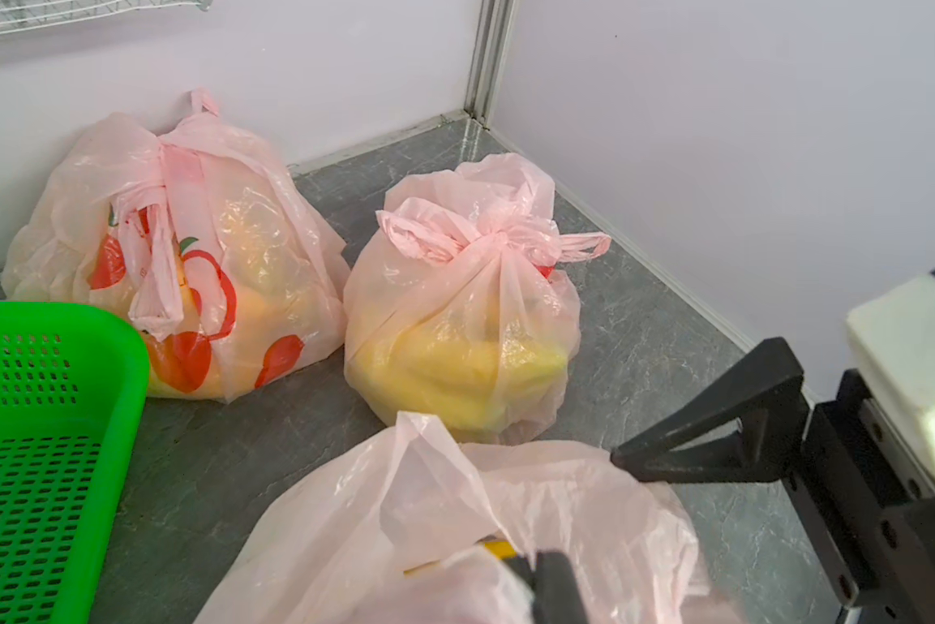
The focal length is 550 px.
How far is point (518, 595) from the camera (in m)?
0.08
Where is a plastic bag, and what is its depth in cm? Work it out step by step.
Pixel: (173, 233)
Opposite edges: (144, 335), (271, 147)
Apparent span = √((271 − 144)² + (335 − 147)²) = 227 px
Actual span ≈ 17.5 cm
Distance = focal length × actual span ÷ apparent span = 550 × 17.5 ÷ 227 = 42.4 cm
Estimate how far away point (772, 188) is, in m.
0.64
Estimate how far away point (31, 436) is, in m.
0.41
